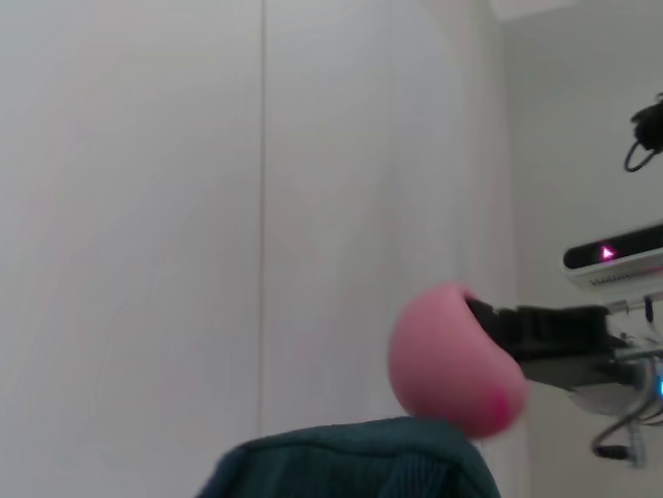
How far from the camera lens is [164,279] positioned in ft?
1.83

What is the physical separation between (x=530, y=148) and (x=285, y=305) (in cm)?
116.7

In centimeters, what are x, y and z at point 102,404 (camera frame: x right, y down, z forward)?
(-17.1, 11.7, 49.0)

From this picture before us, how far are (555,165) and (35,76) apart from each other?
1.41 m

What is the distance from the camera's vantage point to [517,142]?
168.9 cm

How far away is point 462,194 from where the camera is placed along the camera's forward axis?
1298 mm

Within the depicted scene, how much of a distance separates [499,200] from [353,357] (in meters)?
0.85

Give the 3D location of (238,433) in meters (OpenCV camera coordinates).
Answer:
(-0.084, 0.177, 0.620)

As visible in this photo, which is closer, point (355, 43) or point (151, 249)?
point (151, 249)

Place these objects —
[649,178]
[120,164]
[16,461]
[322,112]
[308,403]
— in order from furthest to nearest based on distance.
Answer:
[649,178]
[322,112]
[308,403]
[120,164]
[16,461]

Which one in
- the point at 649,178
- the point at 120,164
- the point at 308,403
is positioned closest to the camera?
the point at 120,164

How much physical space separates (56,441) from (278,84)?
0.47 metres

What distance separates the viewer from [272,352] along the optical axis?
0.68 meters

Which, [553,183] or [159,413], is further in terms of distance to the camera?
[553,183]

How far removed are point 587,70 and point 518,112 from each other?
0.634 ft

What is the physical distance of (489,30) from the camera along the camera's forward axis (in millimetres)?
1629

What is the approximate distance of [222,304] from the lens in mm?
621

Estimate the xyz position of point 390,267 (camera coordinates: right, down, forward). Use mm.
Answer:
(99, 23, 956)

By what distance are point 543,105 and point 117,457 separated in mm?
1491

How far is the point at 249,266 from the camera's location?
664mm

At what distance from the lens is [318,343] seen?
0.76 metres

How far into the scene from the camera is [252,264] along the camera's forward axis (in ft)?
2.20
